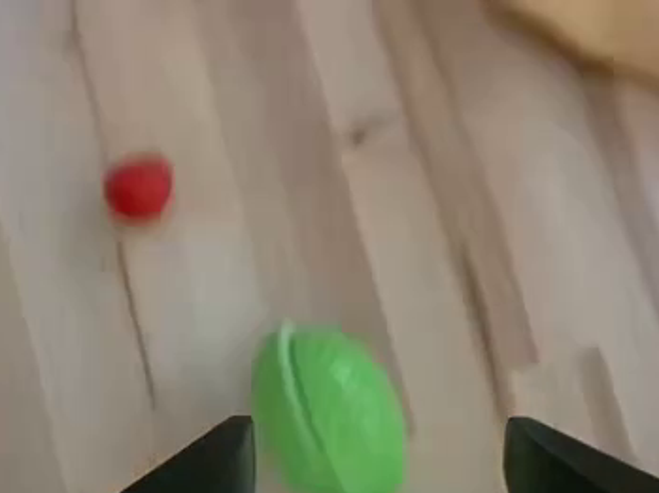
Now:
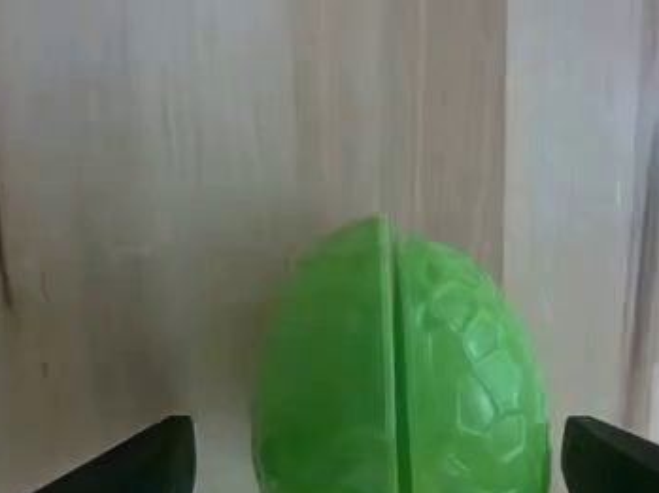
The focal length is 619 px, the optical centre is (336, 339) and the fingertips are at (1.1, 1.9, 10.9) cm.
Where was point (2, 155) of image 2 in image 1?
[147, 335]
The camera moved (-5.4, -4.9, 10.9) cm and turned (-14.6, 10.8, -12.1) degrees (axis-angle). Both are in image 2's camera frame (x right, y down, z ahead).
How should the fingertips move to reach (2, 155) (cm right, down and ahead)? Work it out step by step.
Same point in image 1: (147, 335)
Lens distortion: small
Corrected for the turn = (147, 335) rotated by (14.6, -10.8, 12.1) degrees = (22, 108)
Parallax in y = 108 − 155 = -47 px
Pixels from centre = 108 − 339 = -231 px
Depth = (focal length × move down − pixels from centre × move ahead) / parallax = (619 × (-4.9) − (-231) × 10.9) / (-47) = (-3033.1 − (-2517.9)) / (-47) = -515.2 / (-47) = 11.0 cm
Right of the camera = (x − centre x) × depth / focal length = (2 − 336) × 11.0 / 619 = -5.9 cm
Down from the camera = (y − centre y) × depth / focal length = (155 − 339) × 11.0 / 619 = -3.3 cm
From the fingertips = (right, down, depth) − fingertips = (-5.9, -3.3, 11.0) − (1.1, 1.9, 10.9) = (-7.0, -5.2, 0.1) cm
Would the fingertips close on that exact spot? no
